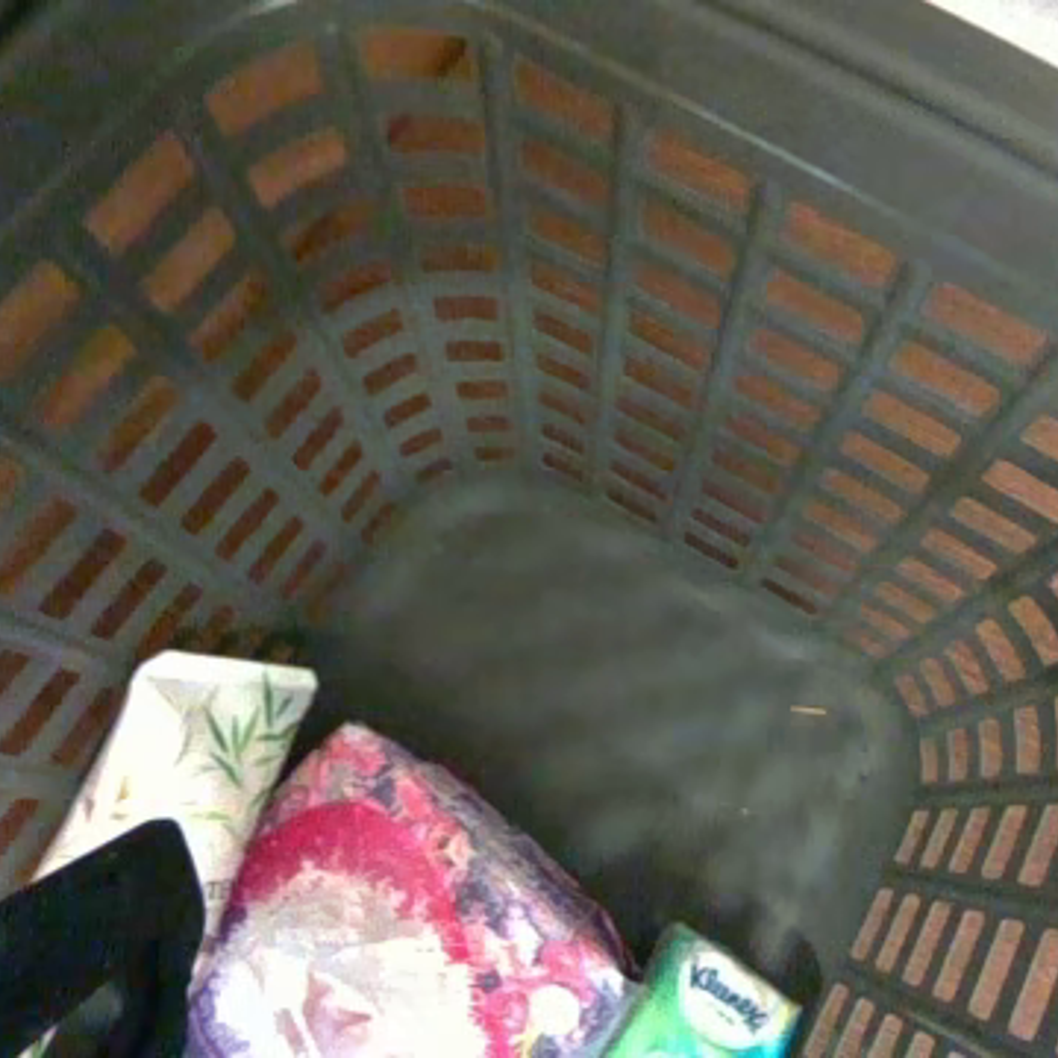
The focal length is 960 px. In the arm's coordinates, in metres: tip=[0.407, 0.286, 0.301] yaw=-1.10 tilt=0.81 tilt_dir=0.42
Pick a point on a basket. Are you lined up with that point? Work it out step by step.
Basket: at (891, 486)
Where the gripper would land, going straight down: (628, 878)
Offset right in the image: about 0.069 m
Offset up in the image: about 0.104 m
Image right, in the arm's axes = (cos(yaw), sin(yaw)) = (cos(-1.10), sin(-1.10)) = (0.454, -0.891)
Image up, in the arm's axes = (-sin(yaw), cos(yaw)) = (0.891, 0.454)
Move = offset right * image right + offset up * image up = 0.069 * (0.454, -0.891) + 0.104 * (0.891, 0.454) = (0.124, -0.014) m
Target = tip + move = (0.407, 0.286) + (0.124, -0.014) = (0.531, 0.272) m
Length of the move = sqrt(0.124^2 + (-0.014)^2) = 0.125 m
Lined up (within 0.02 m)? 0.125 >= 0.02, so no
